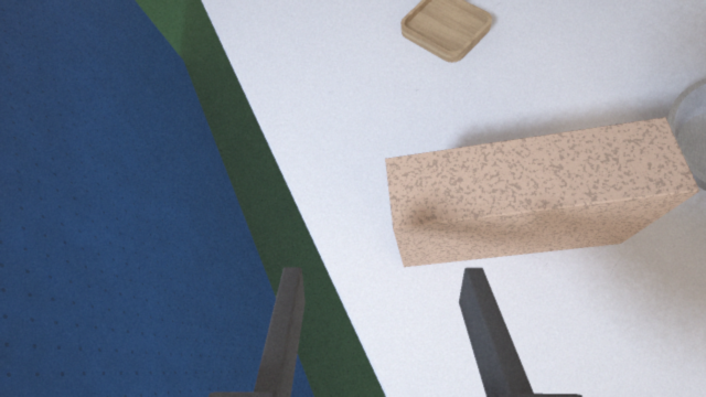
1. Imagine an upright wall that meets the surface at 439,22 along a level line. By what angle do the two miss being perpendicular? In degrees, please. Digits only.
0
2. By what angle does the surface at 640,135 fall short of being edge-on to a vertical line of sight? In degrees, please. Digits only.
90
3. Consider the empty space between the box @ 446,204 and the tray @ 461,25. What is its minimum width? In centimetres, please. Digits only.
15.9
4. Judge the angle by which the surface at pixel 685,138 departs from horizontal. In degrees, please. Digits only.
0
